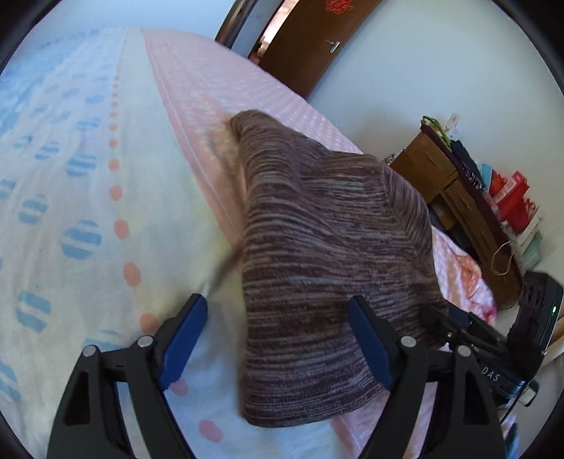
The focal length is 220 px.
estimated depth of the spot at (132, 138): 16.1 cm
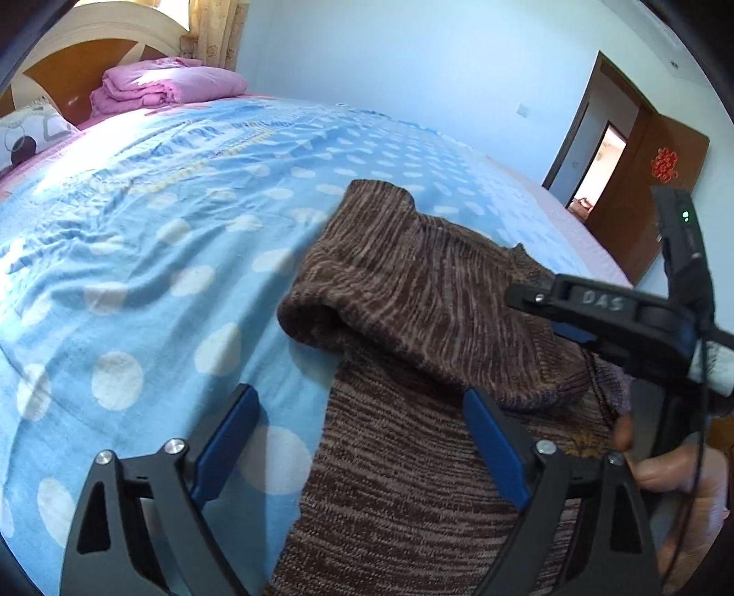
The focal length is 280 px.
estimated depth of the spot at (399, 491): 9.0 cm
